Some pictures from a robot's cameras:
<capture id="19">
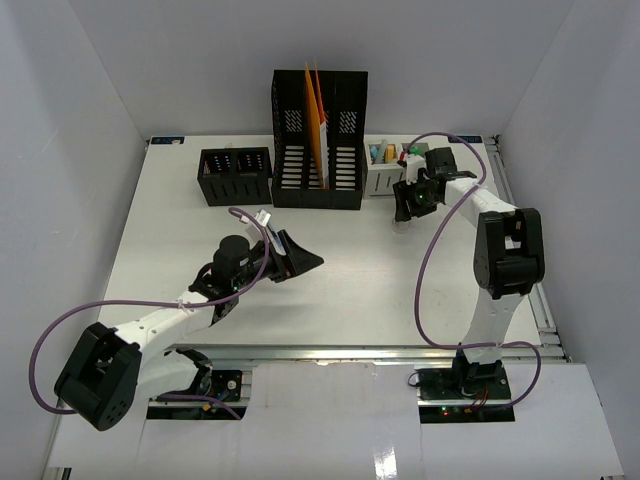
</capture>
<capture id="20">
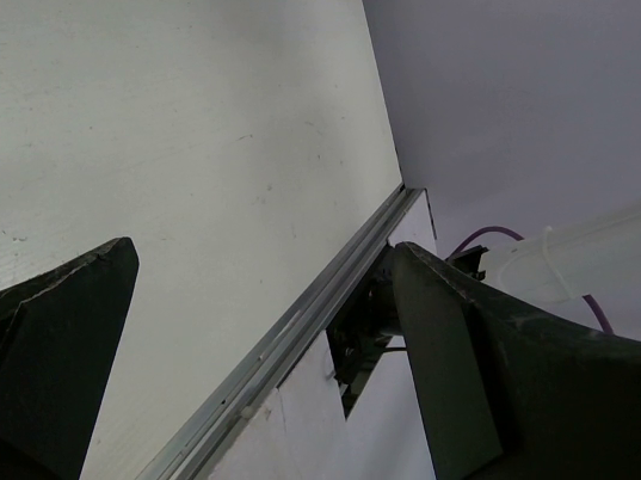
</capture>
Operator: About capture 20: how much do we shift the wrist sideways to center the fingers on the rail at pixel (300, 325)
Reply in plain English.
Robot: Seen from the wrist camera, the rail at pixel (300, 325) is offset from the fingertips by 2.4 centimeters right.
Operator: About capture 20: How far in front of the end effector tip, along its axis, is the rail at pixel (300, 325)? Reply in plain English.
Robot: Only counting the approach direction, the rail at pixel (300, 325) is forward of the fingertip plane by 10.2 centimeters.
